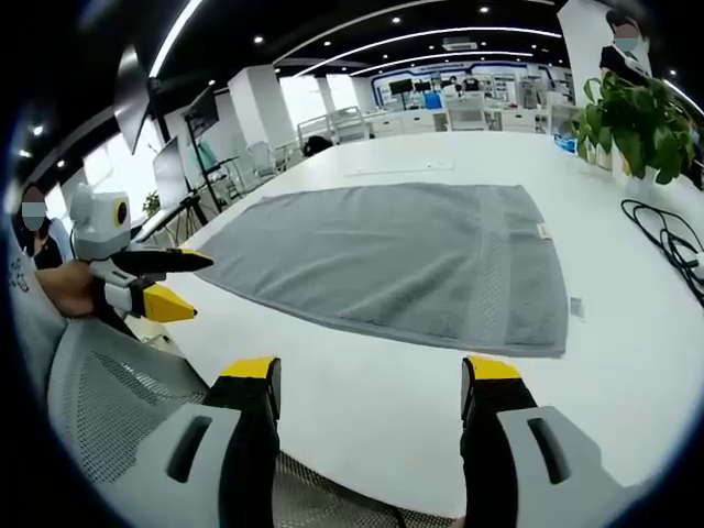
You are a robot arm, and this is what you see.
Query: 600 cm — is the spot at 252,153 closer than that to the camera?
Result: Yes
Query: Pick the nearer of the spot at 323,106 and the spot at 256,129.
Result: The spot at 256,129
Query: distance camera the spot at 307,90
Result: Around 490 cm
